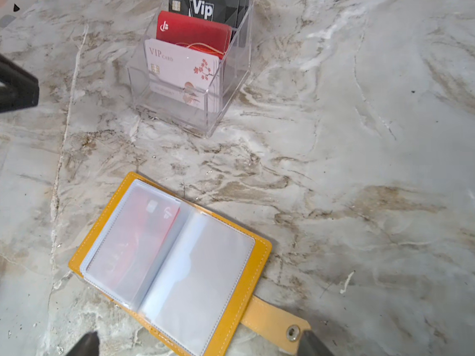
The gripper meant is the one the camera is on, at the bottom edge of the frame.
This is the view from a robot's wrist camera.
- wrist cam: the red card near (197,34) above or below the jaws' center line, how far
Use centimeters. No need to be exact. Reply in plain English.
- Just 9 centimetres up.
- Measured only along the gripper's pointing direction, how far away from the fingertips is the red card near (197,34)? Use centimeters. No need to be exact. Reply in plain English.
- 25 centimetres from the fingertips.
